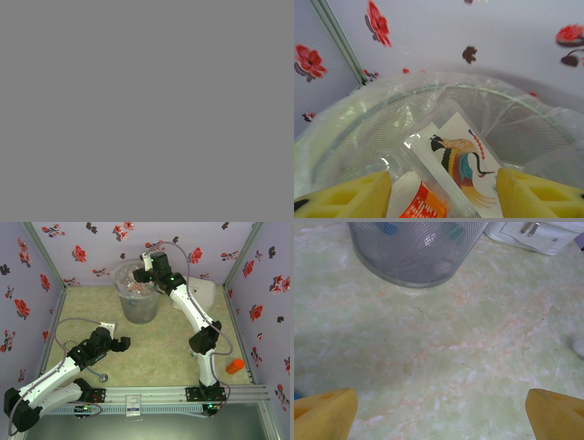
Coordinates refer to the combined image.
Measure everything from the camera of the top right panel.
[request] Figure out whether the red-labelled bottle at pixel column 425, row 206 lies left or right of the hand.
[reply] Left
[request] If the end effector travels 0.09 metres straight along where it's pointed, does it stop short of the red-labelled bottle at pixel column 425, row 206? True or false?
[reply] False
